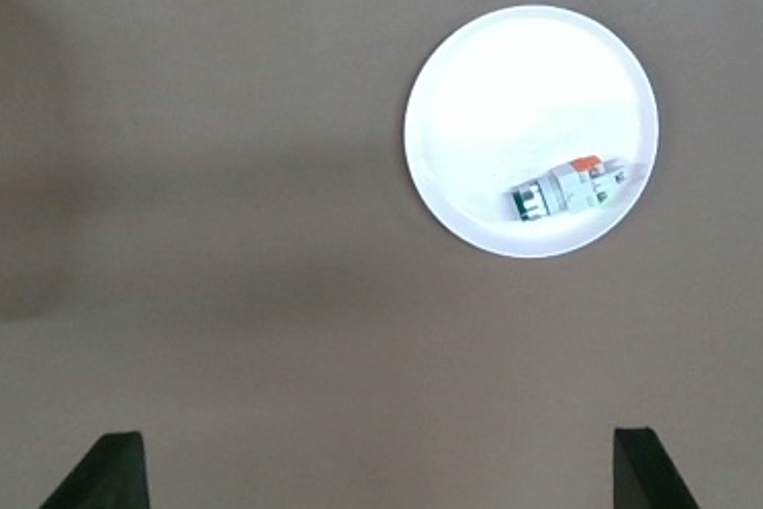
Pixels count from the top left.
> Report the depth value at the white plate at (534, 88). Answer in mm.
584
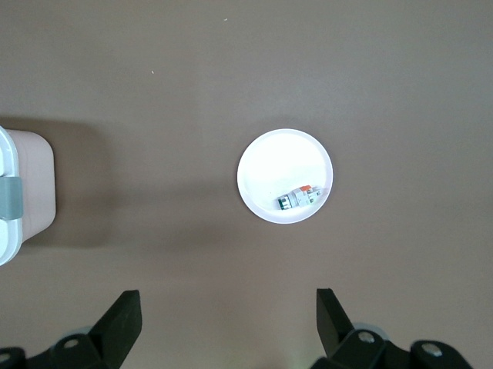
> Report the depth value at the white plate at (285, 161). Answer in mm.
584
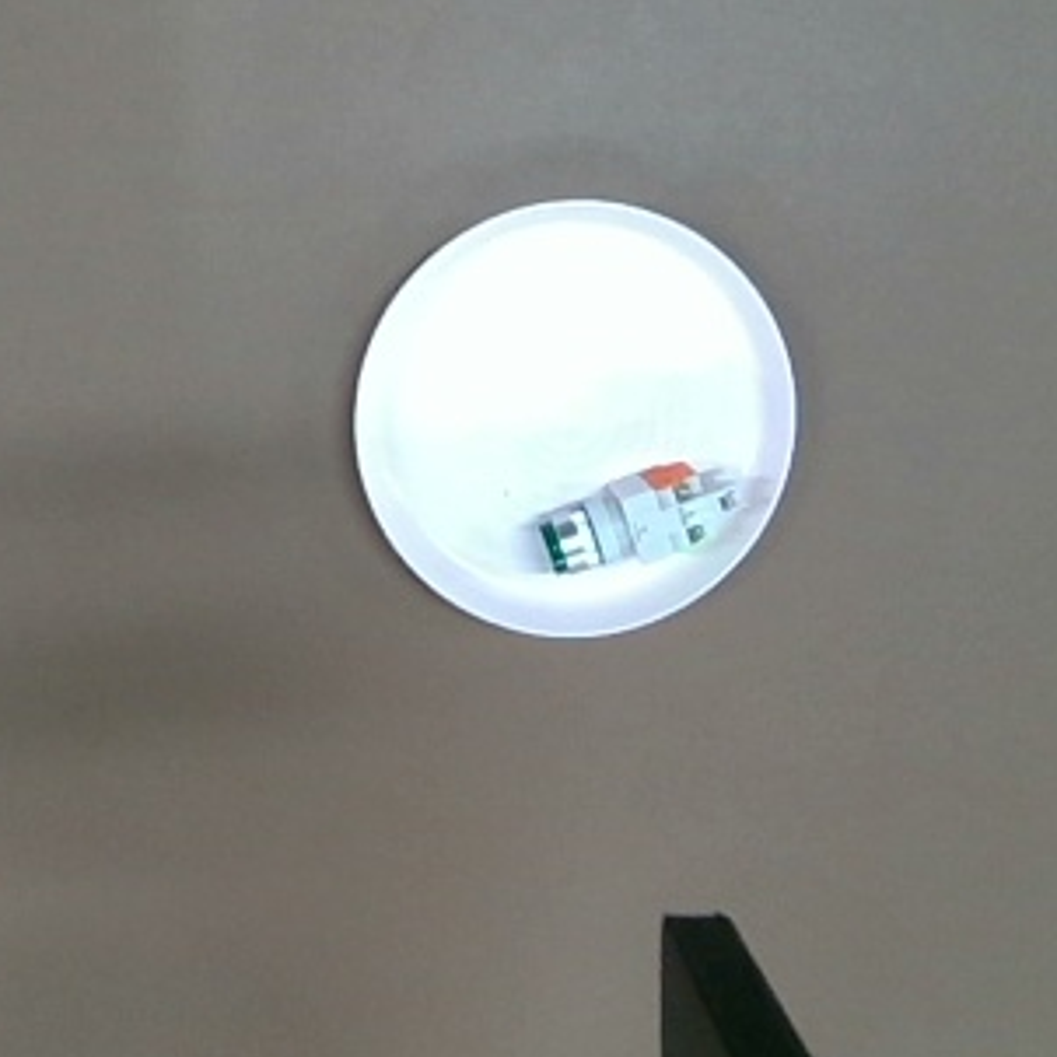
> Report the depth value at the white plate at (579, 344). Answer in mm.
577
